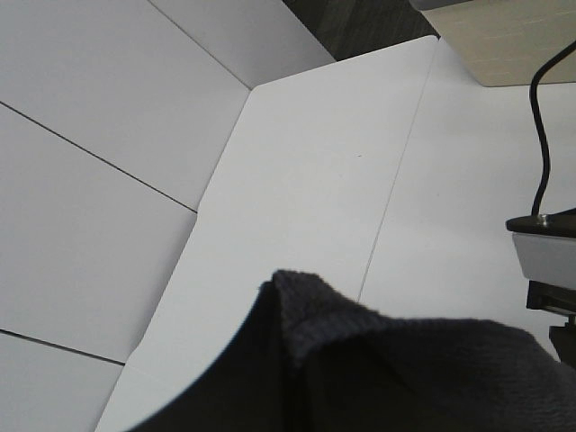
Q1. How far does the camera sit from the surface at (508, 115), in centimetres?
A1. 67.5 cm.

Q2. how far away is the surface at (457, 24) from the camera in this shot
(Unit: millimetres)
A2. The depth is 601 mm.

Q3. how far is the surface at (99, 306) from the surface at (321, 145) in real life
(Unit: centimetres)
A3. It comes to 64.1 cm.

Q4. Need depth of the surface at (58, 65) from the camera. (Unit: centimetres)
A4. Around 97.4 cm.

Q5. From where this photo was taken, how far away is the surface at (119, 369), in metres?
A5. The depth is 1.084 m.

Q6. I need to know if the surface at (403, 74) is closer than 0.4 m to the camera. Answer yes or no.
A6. No

